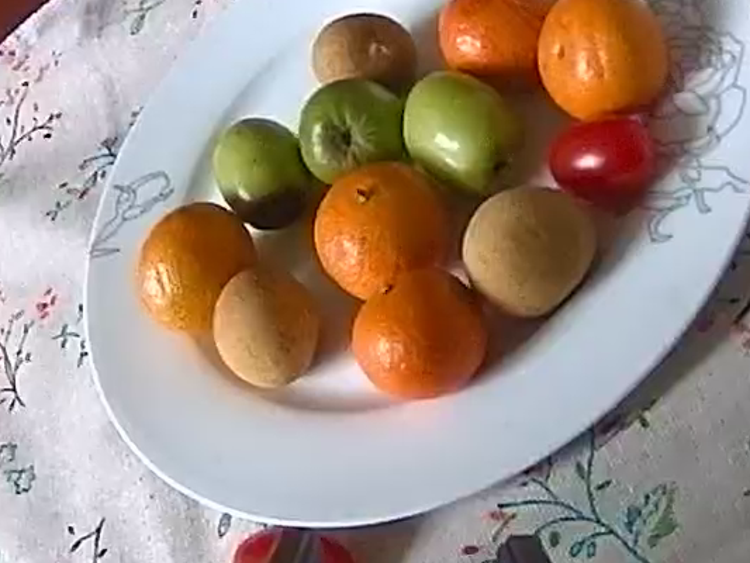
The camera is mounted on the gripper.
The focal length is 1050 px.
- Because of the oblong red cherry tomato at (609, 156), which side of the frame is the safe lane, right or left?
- Left.
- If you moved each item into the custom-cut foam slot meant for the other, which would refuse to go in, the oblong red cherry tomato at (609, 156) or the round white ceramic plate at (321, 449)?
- The round white ceramic plate.
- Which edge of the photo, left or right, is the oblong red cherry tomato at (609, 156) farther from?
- Left.
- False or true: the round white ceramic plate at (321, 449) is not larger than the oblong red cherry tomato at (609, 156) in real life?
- False.
